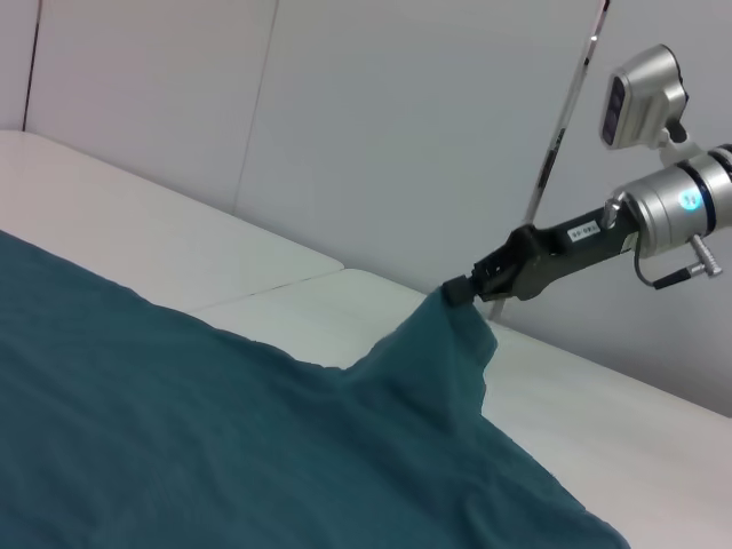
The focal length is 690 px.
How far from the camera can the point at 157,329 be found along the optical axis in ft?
1.724

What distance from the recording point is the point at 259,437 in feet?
1.390

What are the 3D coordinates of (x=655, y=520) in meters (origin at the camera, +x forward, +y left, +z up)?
(0.474, -0.200, -0.163)

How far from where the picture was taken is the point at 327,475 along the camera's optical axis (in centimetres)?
40.6

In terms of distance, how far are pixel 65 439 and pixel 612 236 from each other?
38.9cm

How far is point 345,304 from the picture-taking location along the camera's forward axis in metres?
0.731

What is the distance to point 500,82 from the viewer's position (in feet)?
2.585

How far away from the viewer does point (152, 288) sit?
0.622m

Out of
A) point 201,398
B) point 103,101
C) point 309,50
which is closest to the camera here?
point 201,398

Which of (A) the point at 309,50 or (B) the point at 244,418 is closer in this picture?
(B) the point at 244,418

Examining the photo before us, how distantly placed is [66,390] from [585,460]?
371 millimetres

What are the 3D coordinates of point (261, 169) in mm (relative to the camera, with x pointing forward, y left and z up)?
(932, 130, 146)

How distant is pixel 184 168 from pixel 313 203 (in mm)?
208

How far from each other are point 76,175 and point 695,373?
2.583ft

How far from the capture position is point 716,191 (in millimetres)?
503

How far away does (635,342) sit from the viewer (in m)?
0.777

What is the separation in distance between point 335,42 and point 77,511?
67.3 centimetres

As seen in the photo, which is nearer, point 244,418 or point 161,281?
point 244,418

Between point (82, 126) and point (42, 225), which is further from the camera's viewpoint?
point (82, 126)

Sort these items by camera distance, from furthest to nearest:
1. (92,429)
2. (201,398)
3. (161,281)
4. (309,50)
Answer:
(309,50) > (161,281) > (201,398) > (92,429)

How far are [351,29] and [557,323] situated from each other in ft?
1.404

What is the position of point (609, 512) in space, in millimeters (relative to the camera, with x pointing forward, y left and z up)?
(468, -166, -156)

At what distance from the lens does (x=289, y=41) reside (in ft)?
2.897
